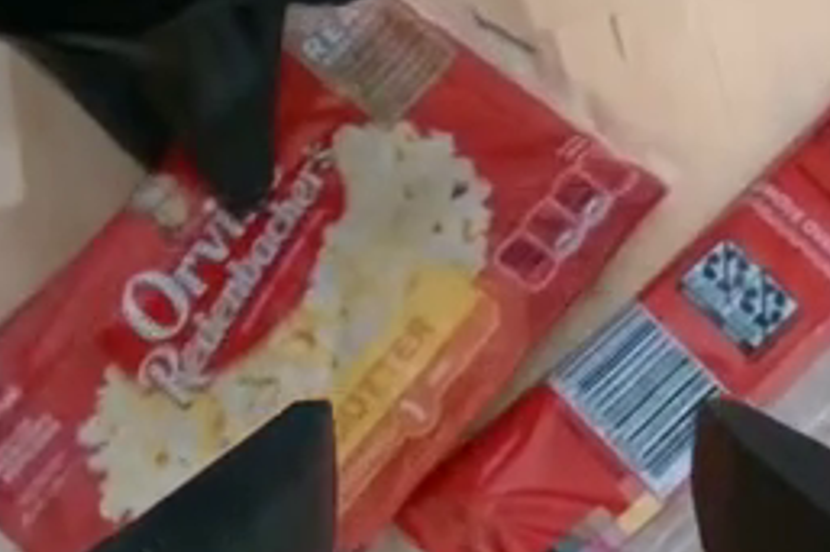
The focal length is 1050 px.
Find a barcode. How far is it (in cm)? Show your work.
Pixel: (634, 382)
Endpoints: (607, 440), (689, 358)
Size in the image = √((689 − 607)² + (440 − 358)²) = 116 px
Physical size ≈ 2.7 cm
Depth = focal length × physical size ÷ size in the image = 1050 × 2.7 ÷ 116 = 24.4 cm
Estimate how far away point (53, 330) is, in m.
0.257
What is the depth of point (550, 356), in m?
0.252
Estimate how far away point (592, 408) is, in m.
0.241
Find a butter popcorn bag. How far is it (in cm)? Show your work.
Pixel: (376, 295)
Endpoints: (132, 201), (416, 483)
Size in the image = √((416 − 132)² + (483 − 201)²) = 400 px
Physical size ≈ 10.0 cm
Depth = focal length × physical size ÷ size in the image = 1050 × 10.0 ÷ 400 = 26.2 cm
